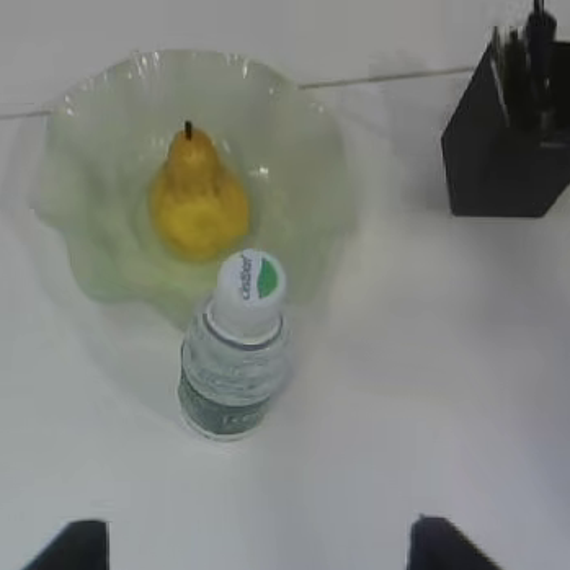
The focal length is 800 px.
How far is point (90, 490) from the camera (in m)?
0.51
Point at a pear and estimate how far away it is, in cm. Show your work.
Location: (198, 200)
Opposite edges: (152, 223), (230, 171)
Span in the image = √((230 − 152)² + (223 − 171)²) = 94 px
Physical span ≈ 6.3 cm
Distance = focal length × physical span ÷ span in the image = 800 × 6.3 ÷ 94 = 53.6 cm
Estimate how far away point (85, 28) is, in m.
0.65
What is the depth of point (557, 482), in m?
0.54
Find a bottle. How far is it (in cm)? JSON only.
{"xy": [234, 347], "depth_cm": 41.0}
